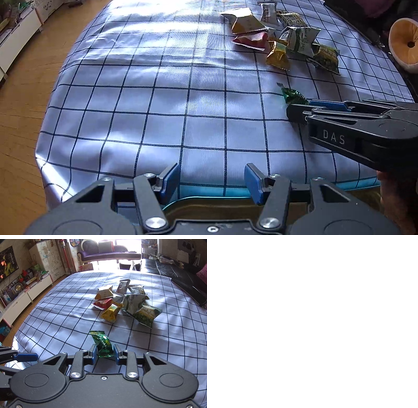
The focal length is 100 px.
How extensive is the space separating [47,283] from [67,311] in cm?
222.0

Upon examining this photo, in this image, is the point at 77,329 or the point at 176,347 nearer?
the point at 176,347

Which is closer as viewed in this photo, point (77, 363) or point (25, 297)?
point (77, 363)

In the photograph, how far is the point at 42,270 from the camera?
1.75 m

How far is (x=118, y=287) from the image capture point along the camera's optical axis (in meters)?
0.27

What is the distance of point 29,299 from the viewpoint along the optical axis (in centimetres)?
150.8

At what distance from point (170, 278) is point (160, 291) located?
5.55 inches

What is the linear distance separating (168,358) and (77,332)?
0.20 m

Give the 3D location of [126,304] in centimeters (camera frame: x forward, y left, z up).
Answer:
(21.5, -5.0, 4.3)

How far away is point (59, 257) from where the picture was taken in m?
2.03

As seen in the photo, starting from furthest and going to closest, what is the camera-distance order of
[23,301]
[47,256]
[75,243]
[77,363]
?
[75,243] → [47,256] → [23,301] → [77,363]

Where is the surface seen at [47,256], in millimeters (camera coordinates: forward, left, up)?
(1677, 1450, 1685)

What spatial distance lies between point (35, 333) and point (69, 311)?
0.12 m

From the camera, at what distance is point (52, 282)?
6.482ft

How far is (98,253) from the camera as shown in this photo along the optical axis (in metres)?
2.18

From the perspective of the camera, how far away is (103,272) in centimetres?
37.6

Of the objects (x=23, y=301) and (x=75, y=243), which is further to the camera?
(x=75, y=243)

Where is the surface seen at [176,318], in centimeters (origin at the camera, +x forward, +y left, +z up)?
(19.0, -17.5, 1.3)

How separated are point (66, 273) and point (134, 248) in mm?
2088

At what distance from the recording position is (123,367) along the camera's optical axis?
0.15 m

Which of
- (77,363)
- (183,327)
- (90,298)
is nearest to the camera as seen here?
(77,363)

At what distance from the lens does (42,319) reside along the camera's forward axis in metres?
0.26

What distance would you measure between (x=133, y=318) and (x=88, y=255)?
2.65 meters
